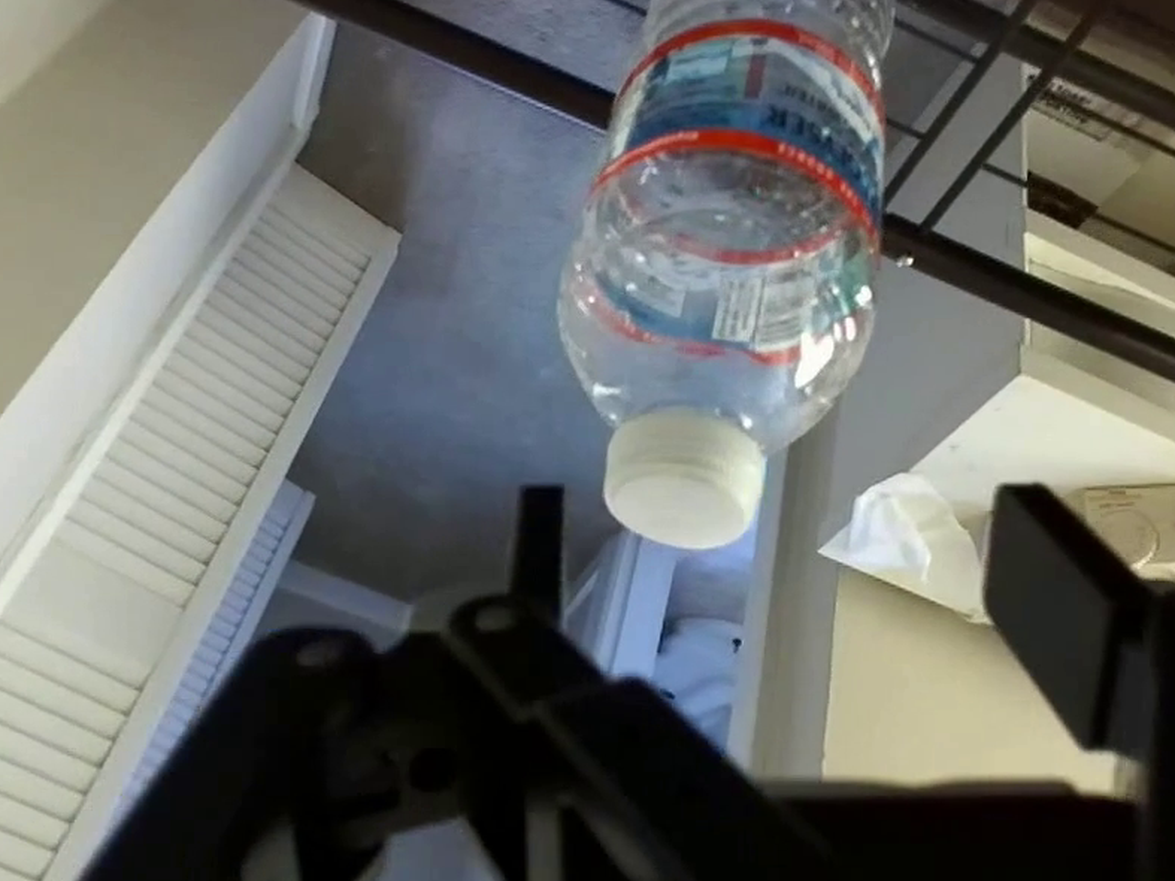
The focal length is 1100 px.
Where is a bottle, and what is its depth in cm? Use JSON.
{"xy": [748, 193], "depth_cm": 20.2}
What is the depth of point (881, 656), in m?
1.298
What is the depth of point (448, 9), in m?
1.622
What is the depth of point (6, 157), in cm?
121.5
